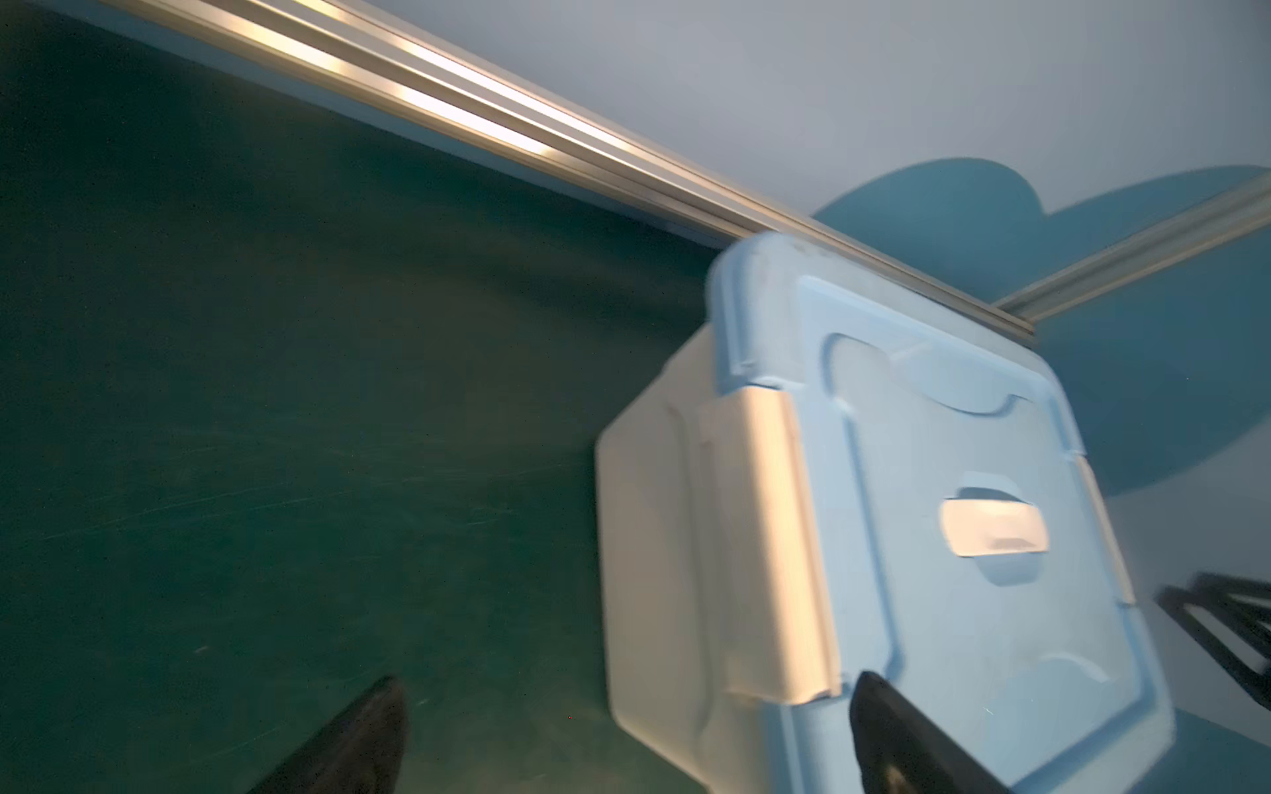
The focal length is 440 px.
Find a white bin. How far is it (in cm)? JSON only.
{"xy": [854, 514], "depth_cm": 16.4}
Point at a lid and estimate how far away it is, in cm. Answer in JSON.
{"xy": [977, 602], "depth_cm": 19.4}
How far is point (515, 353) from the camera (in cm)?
30.3
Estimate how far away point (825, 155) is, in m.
0.387
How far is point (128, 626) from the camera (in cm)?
18.1
